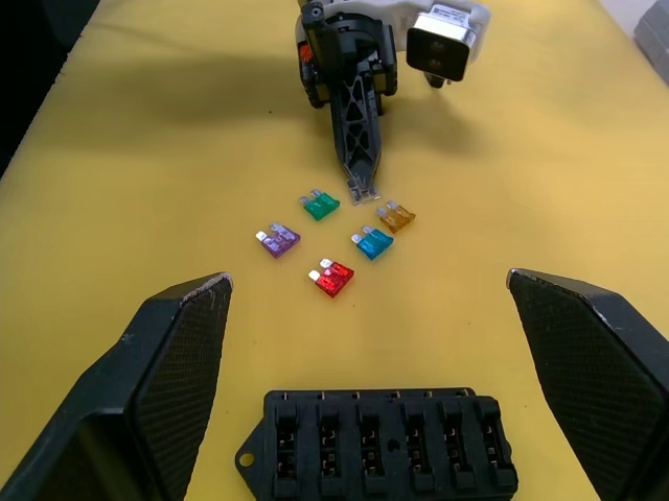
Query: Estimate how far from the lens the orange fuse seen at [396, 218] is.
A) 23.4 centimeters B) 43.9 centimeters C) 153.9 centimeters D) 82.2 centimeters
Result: A
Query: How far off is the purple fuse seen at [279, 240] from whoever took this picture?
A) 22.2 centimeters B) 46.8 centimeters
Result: A
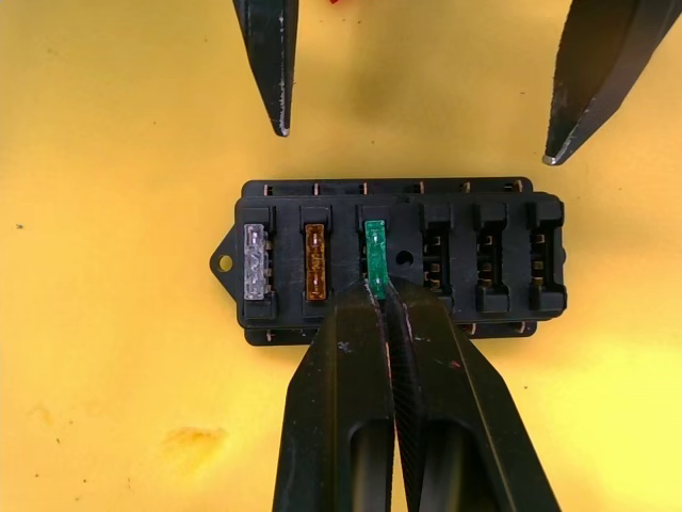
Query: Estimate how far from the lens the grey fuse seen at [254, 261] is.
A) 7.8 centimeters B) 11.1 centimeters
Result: B
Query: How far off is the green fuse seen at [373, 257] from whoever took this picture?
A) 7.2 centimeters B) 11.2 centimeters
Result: B
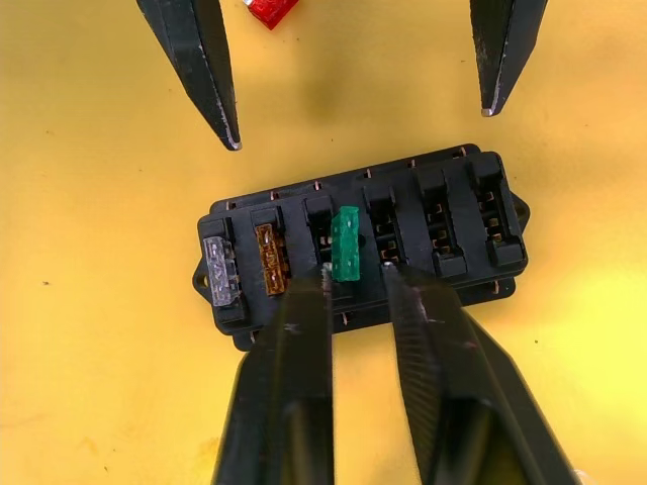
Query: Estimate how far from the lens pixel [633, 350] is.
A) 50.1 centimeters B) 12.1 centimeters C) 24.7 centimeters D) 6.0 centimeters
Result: B
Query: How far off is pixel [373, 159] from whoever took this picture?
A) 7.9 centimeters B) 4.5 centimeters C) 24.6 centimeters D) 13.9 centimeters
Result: D
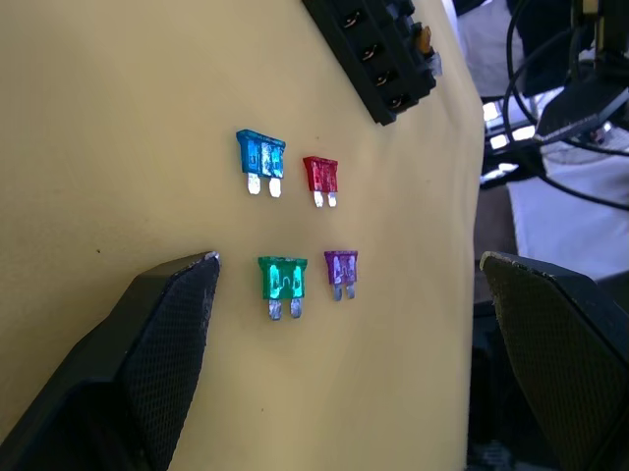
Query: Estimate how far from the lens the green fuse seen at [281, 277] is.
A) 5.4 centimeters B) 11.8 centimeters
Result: B
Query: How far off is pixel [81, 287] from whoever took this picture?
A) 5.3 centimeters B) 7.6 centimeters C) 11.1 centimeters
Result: B
